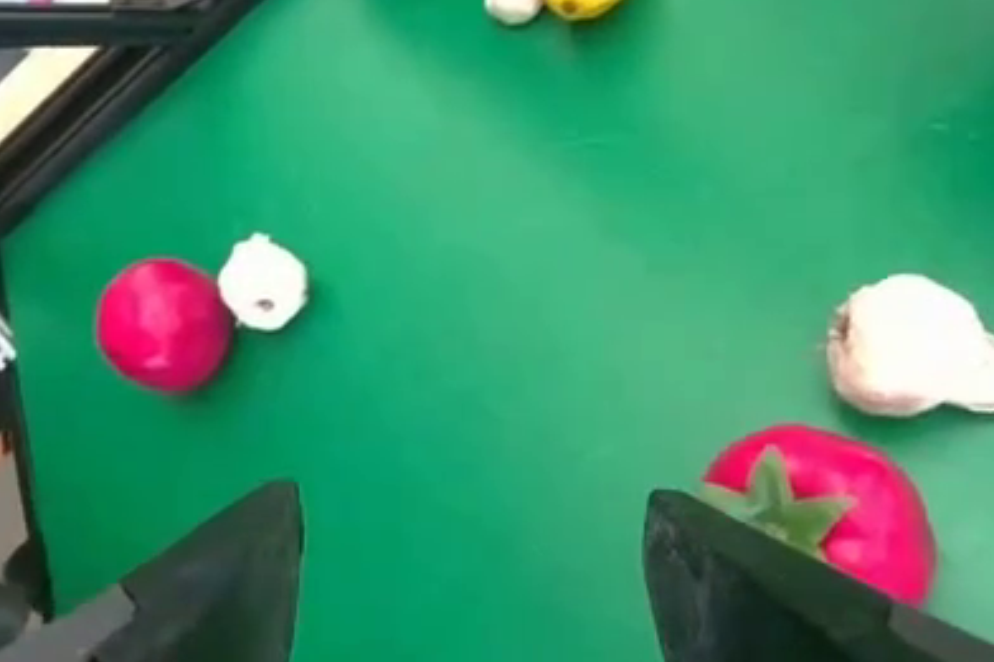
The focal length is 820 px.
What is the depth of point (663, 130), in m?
0.362
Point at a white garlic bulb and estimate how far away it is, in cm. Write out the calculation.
Pixel: (262, 280)
Opposite edges: (229, 262), (297, 311)
Apparent size = √((297 - 229)² + (311 - 262)²) = 84 px
True size ≈ 4.2 cm
Depth = focal length · true size / apparent size = 820 · 4.2 / 84 = 41.0 cm
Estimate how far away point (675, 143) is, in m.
0.357
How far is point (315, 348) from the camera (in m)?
0.419
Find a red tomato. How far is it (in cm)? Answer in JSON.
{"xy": [810, 483], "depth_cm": 22.9}
